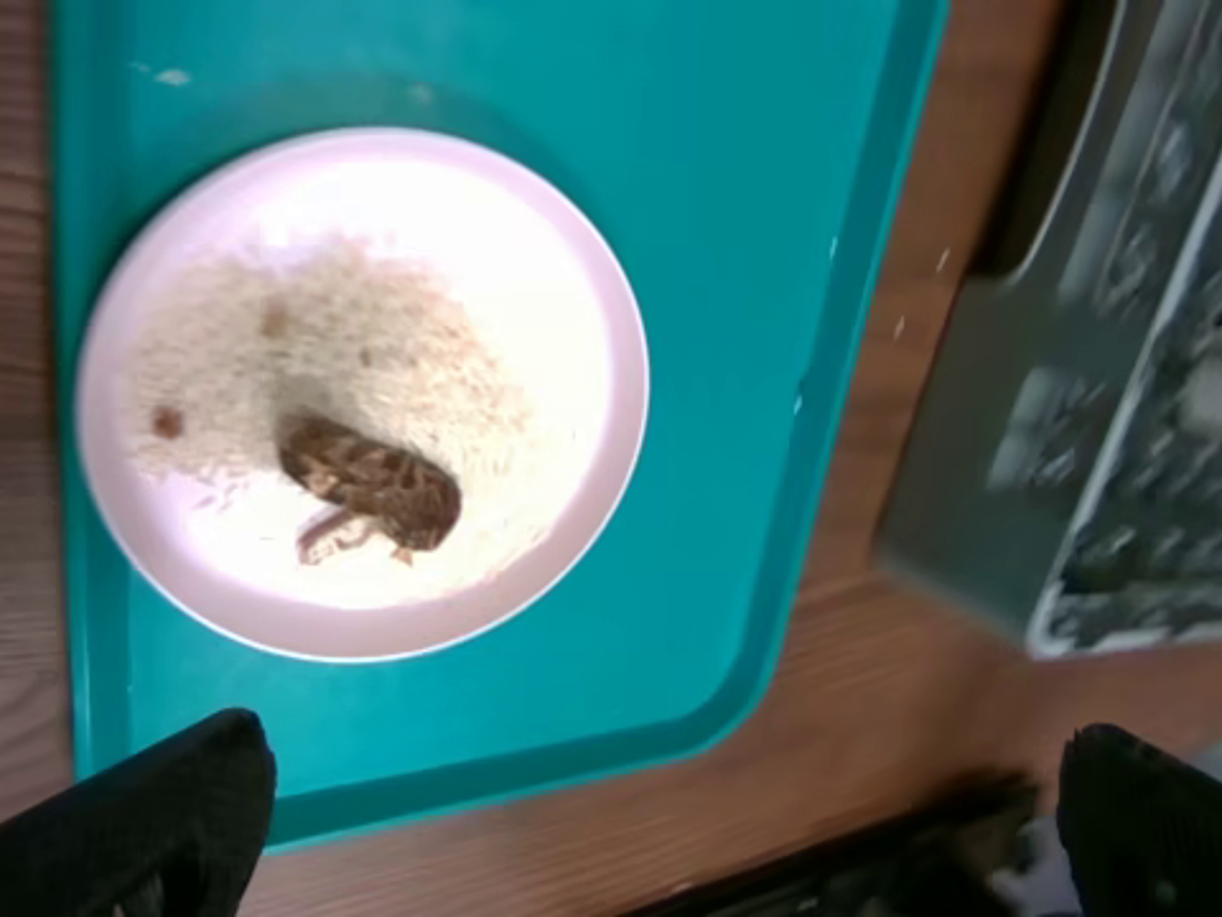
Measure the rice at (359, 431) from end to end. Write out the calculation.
Real size ≈ 15.7 cm
Edges: (132, 350), (564, 505)
Size in the image = √((564 - 132)² + (505 - 350)²) = 459 px
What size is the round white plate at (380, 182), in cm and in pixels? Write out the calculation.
Real size ≈ 18.6 cm
Edges: (77, 394), (647, 394)
Size in the image = 647 - 77 = 570 px
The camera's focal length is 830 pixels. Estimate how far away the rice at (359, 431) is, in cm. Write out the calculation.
Distance = focal length · real size / size in the image = 830 · 15.7 / 459 = 28.4 cm
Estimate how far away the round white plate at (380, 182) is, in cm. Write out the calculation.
Distance = focal length · real size / size in the image = 830 · 18.6 / 570 = 27.1 cm
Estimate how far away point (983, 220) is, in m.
0.417
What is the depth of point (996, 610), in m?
0.407
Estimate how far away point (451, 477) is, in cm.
29.9
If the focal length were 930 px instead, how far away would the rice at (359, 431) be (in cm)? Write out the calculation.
Distance = focal length · real size / size in the image = 930 · 15.7 / 459 = 31.8 cm
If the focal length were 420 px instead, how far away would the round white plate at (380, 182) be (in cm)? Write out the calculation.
Distance = focal length · real size / size in the image = 420 · 18.6 / 570 = 13.7 cm
